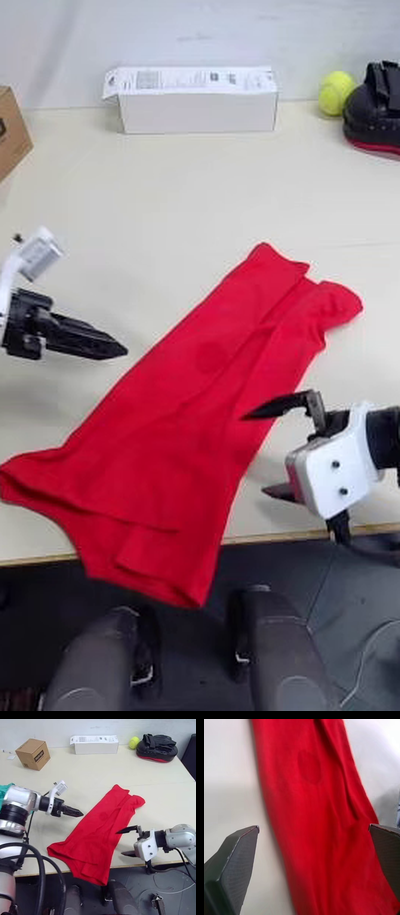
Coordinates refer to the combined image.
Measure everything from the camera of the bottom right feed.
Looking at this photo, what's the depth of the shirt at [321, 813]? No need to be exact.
Approx. 18 cm
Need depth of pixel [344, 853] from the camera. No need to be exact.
Approx. 18 cm
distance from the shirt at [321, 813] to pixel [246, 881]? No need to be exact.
Approx. 12 cm
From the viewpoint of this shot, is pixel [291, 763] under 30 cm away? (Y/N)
Y
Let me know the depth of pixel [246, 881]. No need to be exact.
Approx. 8 cm
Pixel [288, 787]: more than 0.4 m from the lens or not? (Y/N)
N
